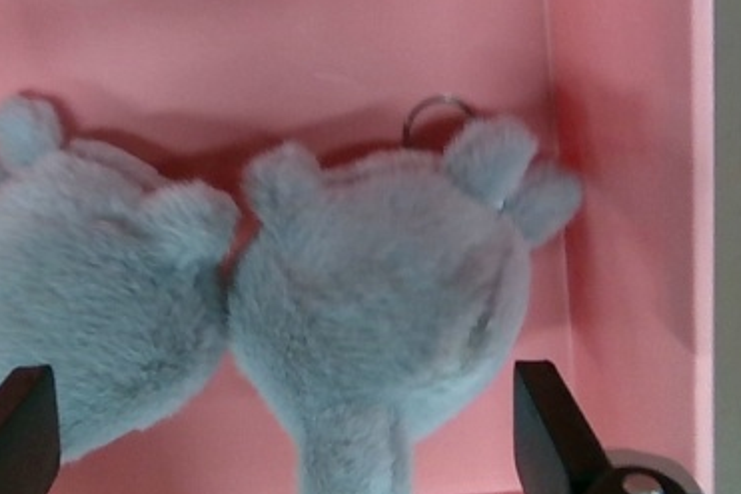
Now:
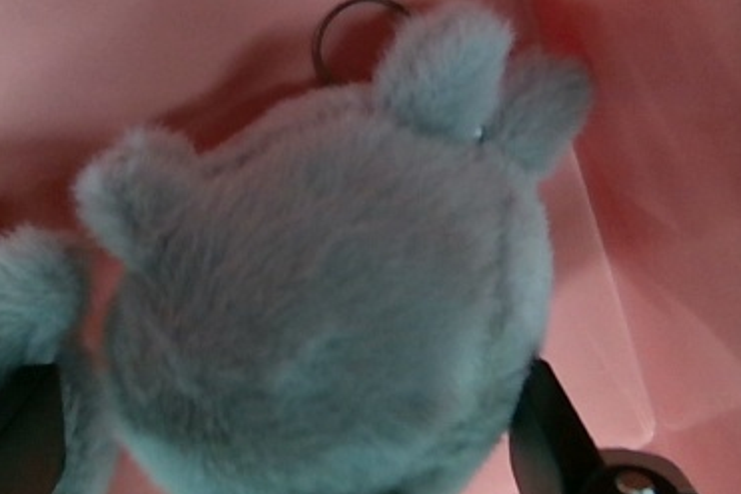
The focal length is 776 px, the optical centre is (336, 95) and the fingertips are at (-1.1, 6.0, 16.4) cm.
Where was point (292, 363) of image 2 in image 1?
[356, 305]
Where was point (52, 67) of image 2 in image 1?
[241, 83]
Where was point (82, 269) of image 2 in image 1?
[226, 221]
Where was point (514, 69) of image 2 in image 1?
[533, 169]
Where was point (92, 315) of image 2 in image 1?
[227, 253]
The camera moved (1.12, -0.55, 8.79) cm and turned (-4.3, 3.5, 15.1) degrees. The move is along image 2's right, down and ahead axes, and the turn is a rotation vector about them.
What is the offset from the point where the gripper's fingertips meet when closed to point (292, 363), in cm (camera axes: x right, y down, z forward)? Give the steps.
Same point in image 1: (356, 305)
Lens distortion: small
Corrected for the turn = (356, 305) rotated by (4.3, -3.5, -15.1) degrees = (355, 238)
Disparity in y = 238 - 363 = -125 px
Pixels from centre = 238 - 95 = 143 px
Depth = (focal length · move down - pixels from centre · move ahead) / disparity = (776 · (-0.55) - 143 · 8.79) / (-125) = (-426.8 - 1256.97) / (-125) = -1683.77 / (-125) = 13.5 cm
Right of the camera = (x - centre x) · depth / focal length = (292 - 336) · 13.5 / 776 = -0.8 cm
Down from the camera = (y - centre y) · depth / focal length = (363 - 95) · 13.5 / 776 = 4.7 cm
From the fingertips = (right, down, depth) - fingertips = (-0.8, 4.7, 13.5) - (-1.1, 6.0, 16.4) = (0.3, -1.3, -2.9) cm
Would the fingertips close on that exact spot? maybe
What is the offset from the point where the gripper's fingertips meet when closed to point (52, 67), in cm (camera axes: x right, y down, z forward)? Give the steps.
Same point in image 1: (241, 83)
Lens distortion: small
Corrected for the turn = (241, 83) rotated by (4.3, -3.5, -15.1) degrees = (185, 57)
Disparity in x = 185 - 52 = 133 px
Pixels from centre = 185 - 336 = -151 px
Depth = (focal length · move right - pixels from centre · move ahead) / disparity = (776 · 1.12 - (-151) · 8.79) / 133 = (869.12 - (-1327.29)) / 133 = 2196.41 / 133 = 16.5 cm
Right of the camera = (x - centre x) · depth / focal length = (52 - 336) · 16.5 / 776 = -6.0 cm
Down from the camera = (y - centre y) · depth / focal length = (67 - 95) · 16.5 / 776 = -0.6 cm
From the fingertips = (right, down, depth) - fingertips = (-6.0, -0.6, 16.5) - (-1.1, 6.0, 16.4) = (-4.9, -6.6, 0.1) cm
Would the fingertips close on that exact spot? no
